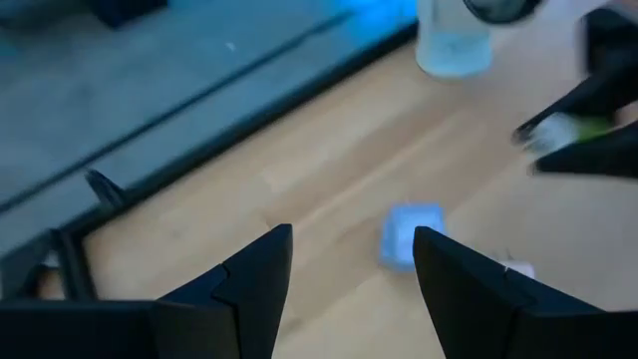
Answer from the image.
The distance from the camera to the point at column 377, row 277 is 32 centimeters.
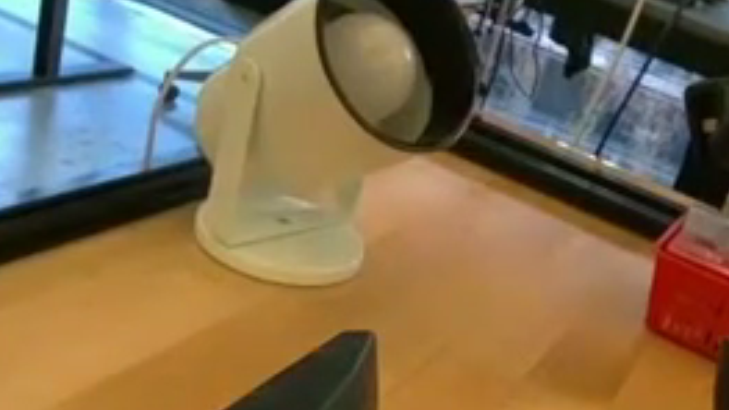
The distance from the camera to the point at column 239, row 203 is 53 centimeters.
